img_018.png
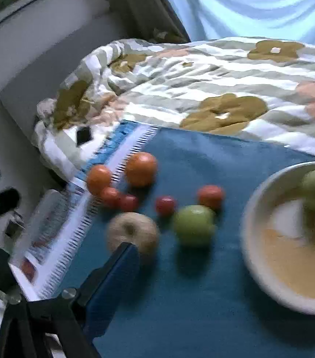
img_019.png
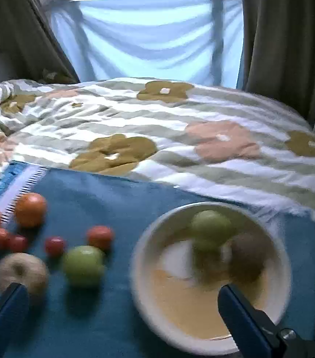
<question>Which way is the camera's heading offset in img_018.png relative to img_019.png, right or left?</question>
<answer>Left.</answer>
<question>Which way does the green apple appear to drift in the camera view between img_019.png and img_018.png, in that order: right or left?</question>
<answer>Right.</answer>
